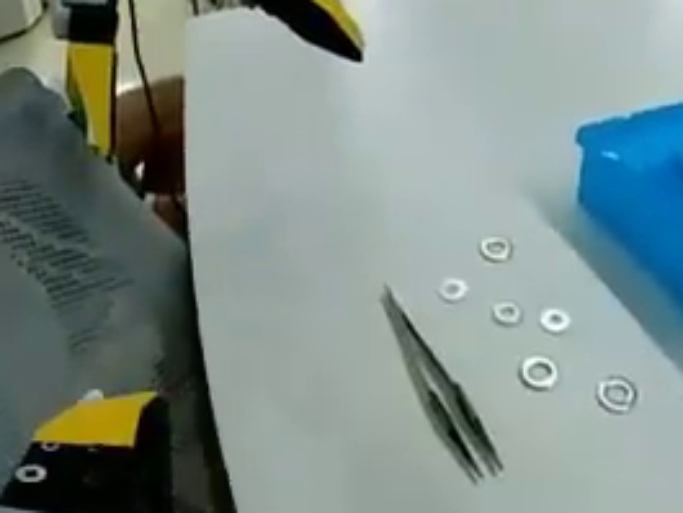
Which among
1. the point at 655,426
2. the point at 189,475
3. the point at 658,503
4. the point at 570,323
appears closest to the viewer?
the point at 658,503

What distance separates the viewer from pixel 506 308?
282mm

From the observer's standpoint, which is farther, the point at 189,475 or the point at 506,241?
the point at 506,241

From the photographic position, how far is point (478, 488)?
0.214m

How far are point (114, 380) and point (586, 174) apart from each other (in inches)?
11.89

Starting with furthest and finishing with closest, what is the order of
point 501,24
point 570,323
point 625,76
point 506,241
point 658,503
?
point 501,24 > point 625,76 > point 506,241 > point 570,323 > point 658,503

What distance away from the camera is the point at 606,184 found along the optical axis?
0.296m

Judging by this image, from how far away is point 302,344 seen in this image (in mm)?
284

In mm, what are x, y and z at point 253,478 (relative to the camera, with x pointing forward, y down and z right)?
(231, 100, -43)

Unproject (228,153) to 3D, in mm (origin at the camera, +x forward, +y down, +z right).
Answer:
(428, -79, -93)

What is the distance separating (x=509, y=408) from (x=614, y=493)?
64mm

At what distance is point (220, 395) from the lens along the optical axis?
0.872 feet

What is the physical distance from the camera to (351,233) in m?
0.343

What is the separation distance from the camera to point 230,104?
49.2cm

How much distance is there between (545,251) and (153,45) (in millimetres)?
2802

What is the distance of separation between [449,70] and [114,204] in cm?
34.2

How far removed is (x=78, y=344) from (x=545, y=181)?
0.311 m

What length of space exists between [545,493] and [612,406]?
0.056 metres

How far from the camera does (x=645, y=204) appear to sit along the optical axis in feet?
0.869

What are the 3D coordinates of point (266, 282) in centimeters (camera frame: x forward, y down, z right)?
(32.0, 1.6, -4.4)

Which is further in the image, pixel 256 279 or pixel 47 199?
pixel 256 279

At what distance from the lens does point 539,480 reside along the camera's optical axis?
210 millimetres

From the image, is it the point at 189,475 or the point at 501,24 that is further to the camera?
the point at 501,24
